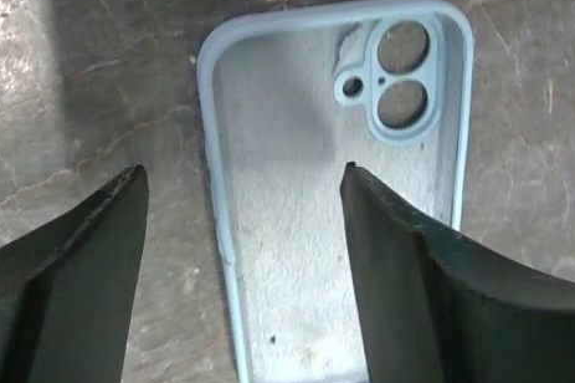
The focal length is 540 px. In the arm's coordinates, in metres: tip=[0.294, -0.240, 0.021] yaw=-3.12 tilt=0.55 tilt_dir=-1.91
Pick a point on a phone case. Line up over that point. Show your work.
Phone case: at (333, 91)
Where the gripper would land: (237, 161)
Gap right in the image ≈ 0.028 m
Gap up in the image ≈ 0.020 m
Image right, in the arm's axes = (cos(yaw), sin(yaw)) = (cos(-3.12), sin(-3.12)) = (-1.000, -0.022)
Image up, in the arm's axes = (-sin(yaw), cos(yaw)) = (0.022, -1.000)
Move = gap right × image right + gap up × image up = 0.028 × (-1.000, -0.022) + 0.020 × (0.022, -1.000) = (-0.028, -0.021) m
New position = tip + move = (0.294, -0.240) + (-0.028, -0.021) = (0.266, -0.261) m
Length of the move = √((-0.028)² + (-0.021)²) = 0.035 m
Already lined up (within 0.02 m)? 0.035 ≥ 0.02, so no
